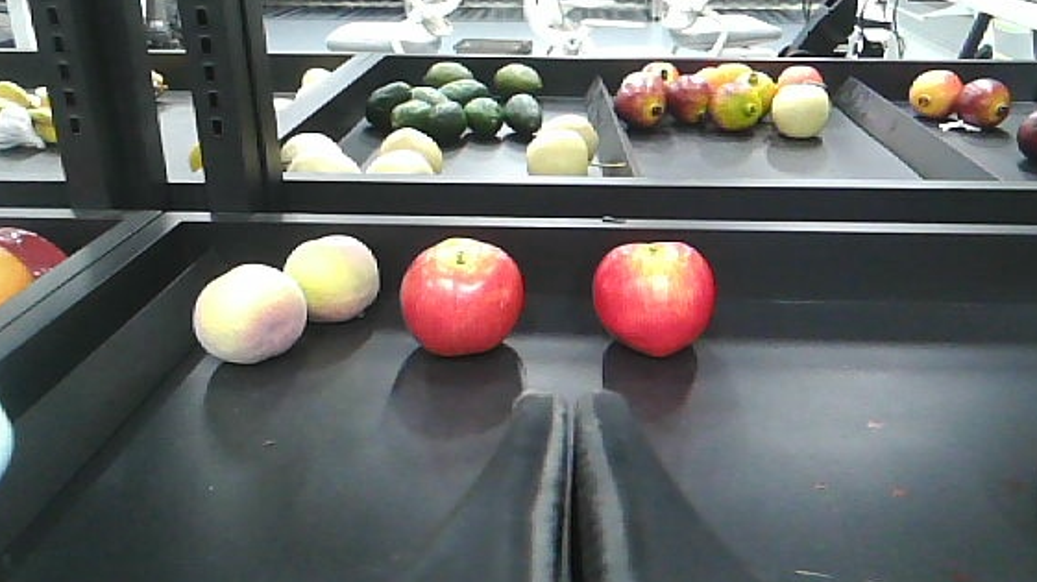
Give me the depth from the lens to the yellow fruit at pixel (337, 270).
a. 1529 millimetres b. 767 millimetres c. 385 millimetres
b
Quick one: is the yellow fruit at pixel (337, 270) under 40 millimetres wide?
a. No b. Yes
a
